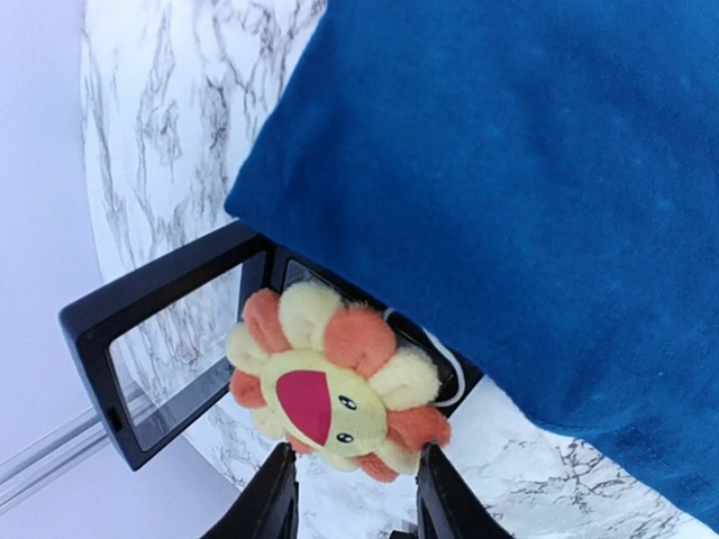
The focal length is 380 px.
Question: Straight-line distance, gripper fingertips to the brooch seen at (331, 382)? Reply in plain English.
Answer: Measured at the fingertips, my distance to the brooch seen at (331, 382) is 0.025 m.

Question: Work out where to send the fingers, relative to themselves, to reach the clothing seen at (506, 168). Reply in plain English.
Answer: To touch the clothing seen at (506, 168), the robot must shift its gripper 0.030 m right, 0.074 m up and 0.011 m forward.

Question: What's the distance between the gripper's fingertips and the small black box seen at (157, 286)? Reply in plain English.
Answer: The distance separating the small black box seen at (157, 286) from the fingertips is 0.067 m.

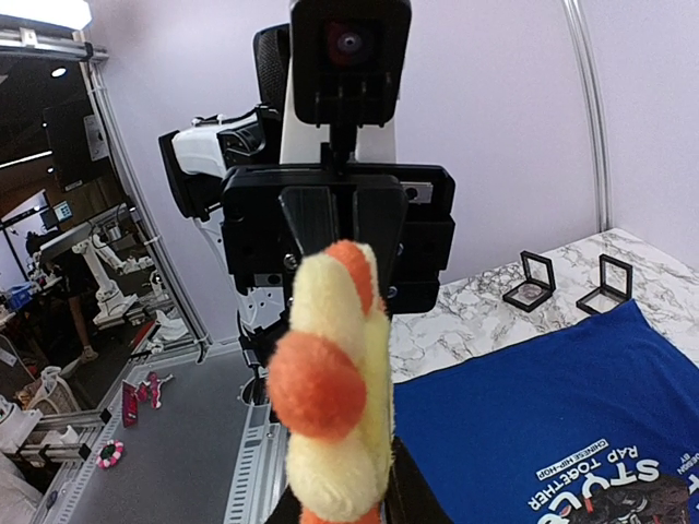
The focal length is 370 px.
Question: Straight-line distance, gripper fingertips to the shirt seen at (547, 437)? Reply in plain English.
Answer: Measured at the fingertips, my distance to the shirt seen at (547, 437) is 0.393 m.

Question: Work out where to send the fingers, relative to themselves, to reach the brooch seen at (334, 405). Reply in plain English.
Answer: To touch the brooch seen at (334, 405), the robot must shift its gripper 0.003 m left, 0.050 m up and 0.028 m back.

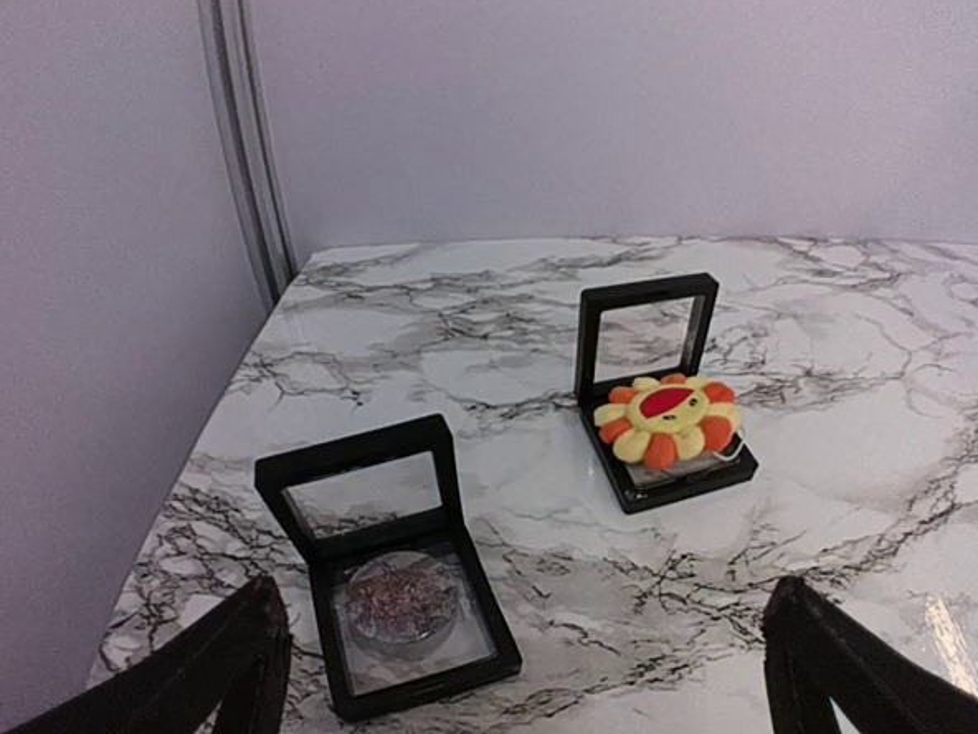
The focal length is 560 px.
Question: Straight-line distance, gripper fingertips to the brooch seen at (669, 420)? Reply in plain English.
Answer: Measured at the fingertips, my distance to the brooch seen at (669, 420) is 0.169 m.

